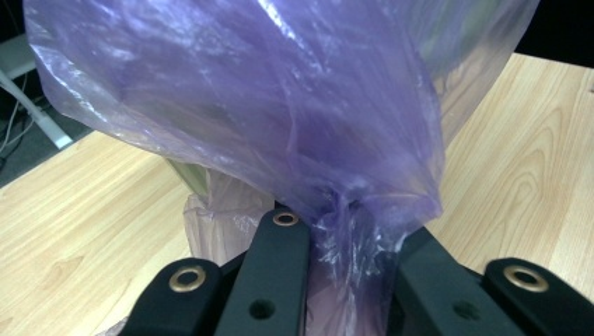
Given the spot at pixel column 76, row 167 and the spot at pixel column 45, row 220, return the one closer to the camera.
spot at pixel column 45, row 220
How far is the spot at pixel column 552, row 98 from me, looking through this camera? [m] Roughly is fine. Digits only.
0.36
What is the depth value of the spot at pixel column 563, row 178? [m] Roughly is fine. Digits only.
0.29
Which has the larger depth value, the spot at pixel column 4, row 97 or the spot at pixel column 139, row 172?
spot at pixel column 4, row 97
